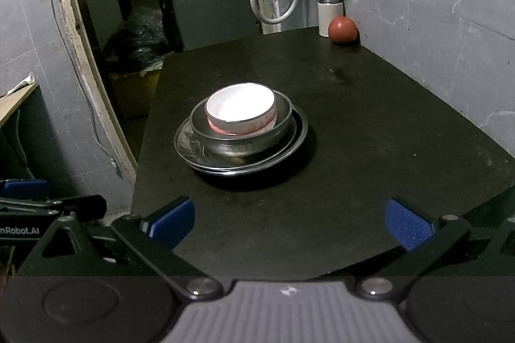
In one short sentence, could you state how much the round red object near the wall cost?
The photo does not show what the round red object cost.
How far off is the white flask located at x=329, y=15 from whoever took this picture? Use a full sentence.
From the viewpoint of this photo, the white flask located at x=329, y=15 is 73.2 centimetres away.
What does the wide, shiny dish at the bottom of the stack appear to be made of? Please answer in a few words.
Metal, possibly stainless steel
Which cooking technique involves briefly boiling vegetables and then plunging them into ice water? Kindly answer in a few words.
Blanching
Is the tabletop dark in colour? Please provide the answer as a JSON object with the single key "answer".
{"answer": "yes"}
